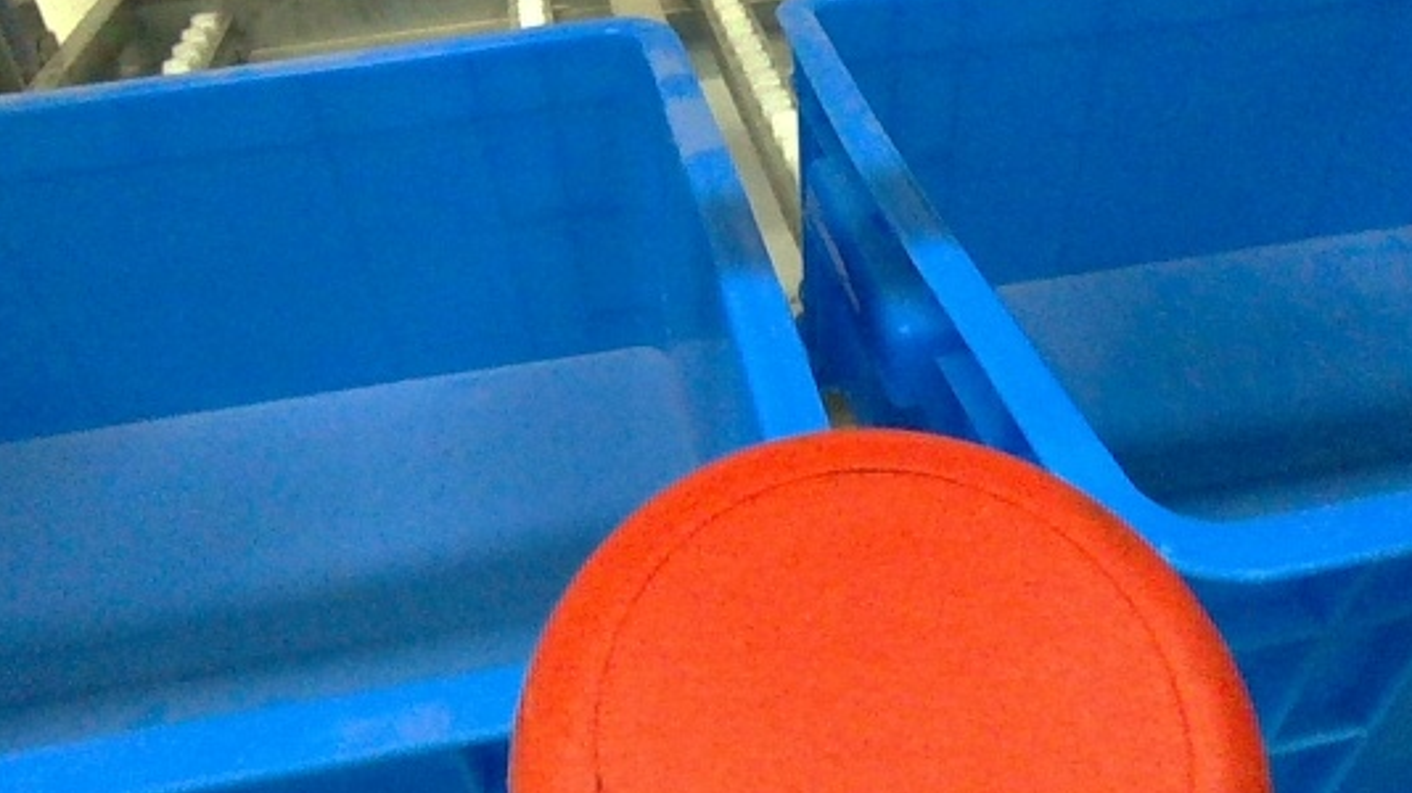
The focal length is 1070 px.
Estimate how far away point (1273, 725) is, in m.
0.24
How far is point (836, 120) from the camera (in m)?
0.35
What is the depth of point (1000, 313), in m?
0.26
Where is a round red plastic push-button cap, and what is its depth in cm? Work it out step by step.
Location: (892, 754)
Edges: (514, 746), (1262, 746)
Size in the image = 1262 - 514 = 748 px
Real size ≈ 4.9 cm
Depth = focal length · real size / size in the image = 1070 · 4.9 / 748 = 7.0 cm
